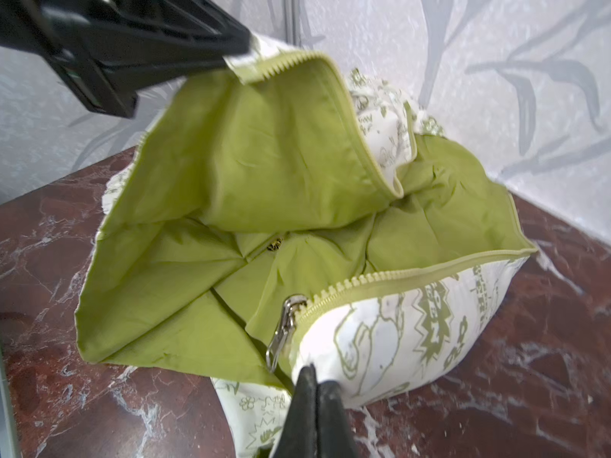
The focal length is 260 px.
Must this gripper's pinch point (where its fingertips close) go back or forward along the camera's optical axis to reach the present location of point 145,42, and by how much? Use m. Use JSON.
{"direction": "forward", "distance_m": 0.038}

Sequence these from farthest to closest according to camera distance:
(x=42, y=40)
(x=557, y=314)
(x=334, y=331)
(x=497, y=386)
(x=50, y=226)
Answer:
1. (x=50, y=226)
2. (x=557, y=314)
3. (x=497, y=386)
4. (x=42, y=40)
5. (x=334, y=331)

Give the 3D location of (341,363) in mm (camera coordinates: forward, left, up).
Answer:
(88, -13, -44)

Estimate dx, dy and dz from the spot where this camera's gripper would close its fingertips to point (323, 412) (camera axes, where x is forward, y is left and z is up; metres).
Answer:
(-0.024, -0.003, 0.004)

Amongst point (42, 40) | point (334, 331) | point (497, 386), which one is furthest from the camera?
point (497, 386)

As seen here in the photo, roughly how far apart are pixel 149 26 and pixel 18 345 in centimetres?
39.9

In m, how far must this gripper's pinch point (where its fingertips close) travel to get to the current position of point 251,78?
0.152

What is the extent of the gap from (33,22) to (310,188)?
0.660 feet

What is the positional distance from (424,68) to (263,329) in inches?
20.83

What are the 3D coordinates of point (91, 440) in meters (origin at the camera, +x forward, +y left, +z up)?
(0.265, 0.216, -0.201)

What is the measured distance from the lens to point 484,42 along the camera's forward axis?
41.0 centimetres

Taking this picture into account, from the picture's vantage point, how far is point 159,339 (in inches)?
12.46

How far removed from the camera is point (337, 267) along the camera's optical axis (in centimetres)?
33.9

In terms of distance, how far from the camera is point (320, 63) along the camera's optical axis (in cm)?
18.1

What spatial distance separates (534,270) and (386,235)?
22.2 centimetres

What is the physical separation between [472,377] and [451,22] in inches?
19.93

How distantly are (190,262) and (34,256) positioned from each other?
26.4cm

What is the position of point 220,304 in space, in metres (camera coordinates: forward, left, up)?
(0.338, 0.110, -0.092)

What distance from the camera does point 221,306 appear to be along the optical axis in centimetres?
33.3

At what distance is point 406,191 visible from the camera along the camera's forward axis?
41.8 cm

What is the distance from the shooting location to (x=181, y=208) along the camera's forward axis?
263mm

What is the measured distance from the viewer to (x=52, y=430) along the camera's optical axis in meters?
0.271

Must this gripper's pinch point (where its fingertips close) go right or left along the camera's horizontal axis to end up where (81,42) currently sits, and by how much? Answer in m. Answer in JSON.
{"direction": "left", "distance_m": 0.105}

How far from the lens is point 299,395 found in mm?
76

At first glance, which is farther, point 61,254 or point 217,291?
point 61,254

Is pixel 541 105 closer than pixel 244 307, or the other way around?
pixel 244 307

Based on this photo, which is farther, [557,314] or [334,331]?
[557,314]
